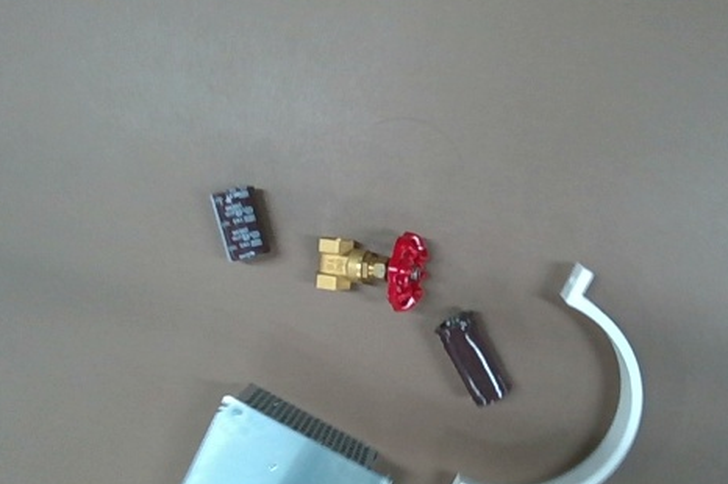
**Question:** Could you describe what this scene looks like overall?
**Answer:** Several hardware and electronic parts are spread out on a plain grayish-brown surface. There is a brass valve with a red handwheel near the middle, with a dark cylindrical component on either side of it. A silvery metal box and a curved white piece are partly cut off at the bottom edge.

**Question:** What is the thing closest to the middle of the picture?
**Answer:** It is a brass valve with a red handwheel.

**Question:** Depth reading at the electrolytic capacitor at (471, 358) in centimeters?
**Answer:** 41.2

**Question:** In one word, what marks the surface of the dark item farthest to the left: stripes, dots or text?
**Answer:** Text

